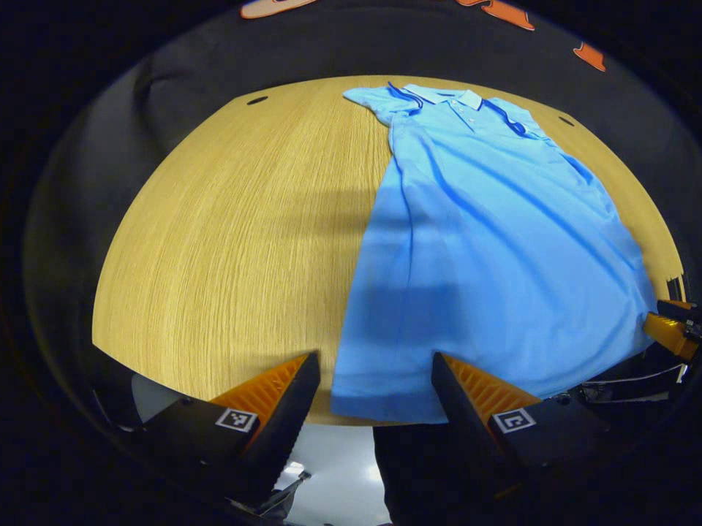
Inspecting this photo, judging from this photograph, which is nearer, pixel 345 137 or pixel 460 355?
pixel 460 355

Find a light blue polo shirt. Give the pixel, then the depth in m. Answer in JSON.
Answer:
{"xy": [493, 240], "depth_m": 0.166}

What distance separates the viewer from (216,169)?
26.6 centimetres

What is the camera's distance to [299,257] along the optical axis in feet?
0.601

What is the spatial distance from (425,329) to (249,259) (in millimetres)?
153

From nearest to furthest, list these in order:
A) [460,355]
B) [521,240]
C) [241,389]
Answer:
[241,389] < [460,355] < [521,240]

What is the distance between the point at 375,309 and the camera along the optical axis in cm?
15.6

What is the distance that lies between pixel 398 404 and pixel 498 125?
0.446 metres

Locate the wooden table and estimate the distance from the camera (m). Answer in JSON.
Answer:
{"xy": [238, 240], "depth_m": 0.199}

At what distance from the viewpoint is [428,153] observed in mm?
218

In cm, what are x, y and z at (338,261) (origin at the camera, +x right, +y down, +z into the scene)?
(-1.0, -0.1, 17.7)

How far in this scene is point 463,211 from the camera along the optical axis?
0.601 ft

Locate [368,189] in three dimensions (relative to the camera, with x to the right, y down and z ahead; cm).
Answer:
(1.5, -7.8, 21.0)

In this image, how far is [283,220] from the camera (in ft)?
0.668

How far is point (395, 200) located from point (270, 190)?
0.129 m

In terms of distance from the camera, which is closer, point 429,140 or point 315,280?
point 315,280

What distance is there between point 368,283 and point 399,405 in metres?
0.100

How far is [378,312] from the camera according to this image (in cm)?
15.5

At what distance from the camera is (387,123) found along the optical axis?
0.263 meters
